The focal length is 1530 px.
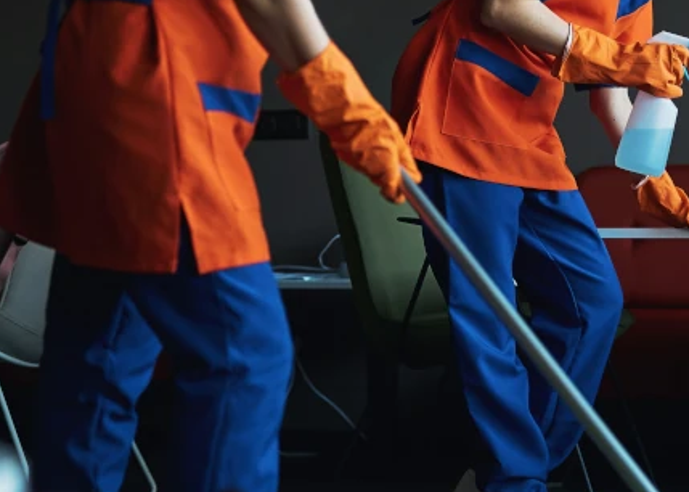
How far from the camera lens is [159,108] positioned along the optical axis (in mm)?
1599

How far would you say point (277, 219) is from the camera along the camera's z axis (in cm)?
491

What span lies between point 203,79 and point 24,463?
1.88 m

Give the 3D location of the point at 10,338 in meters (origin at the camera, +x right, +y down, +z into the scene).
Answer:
(-0.67, 0.19, 3.09)

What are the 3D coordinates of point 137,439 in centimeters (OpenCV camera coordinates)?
(-62, 58, 456)

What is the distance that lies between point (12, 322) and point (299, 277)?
0.91 meters

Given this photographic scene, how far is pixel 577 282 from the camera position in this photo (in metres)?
2.69

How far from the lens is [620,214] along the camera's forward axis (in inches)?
169

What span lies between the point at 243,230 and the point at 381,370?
248cm

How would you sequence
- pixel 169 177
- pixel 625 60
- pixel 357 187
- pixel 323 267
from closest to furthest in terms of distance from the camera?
pixel 169 177 < pixel 625 60 < pixel 357 187 < pixel 323 267

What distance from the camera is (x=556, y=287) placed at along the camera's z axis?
2.69 meters

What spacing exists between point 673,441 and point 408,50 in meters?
1.97

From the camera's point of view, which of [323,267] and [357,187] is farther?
[323,267]

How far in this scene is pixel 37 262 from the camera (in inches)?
122

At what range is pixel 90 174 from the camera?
1635 mm

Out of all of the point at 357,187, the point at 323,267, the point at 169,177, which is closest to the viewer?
the point at 169,177

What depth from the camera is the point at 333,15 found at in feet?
16.1

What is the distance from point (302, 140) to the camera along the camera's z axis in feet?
16.1

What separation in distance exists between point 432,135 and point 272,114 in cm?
235

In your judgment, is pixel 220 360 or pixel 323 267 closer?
pixel 220 360

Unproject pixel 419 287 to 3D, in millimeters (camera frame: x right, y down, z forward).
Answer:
(150, 81, 3040)

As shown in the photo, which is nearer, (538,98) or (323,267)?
(538,98)

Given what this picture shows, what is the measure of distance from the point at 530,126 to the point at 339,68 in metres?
1.07
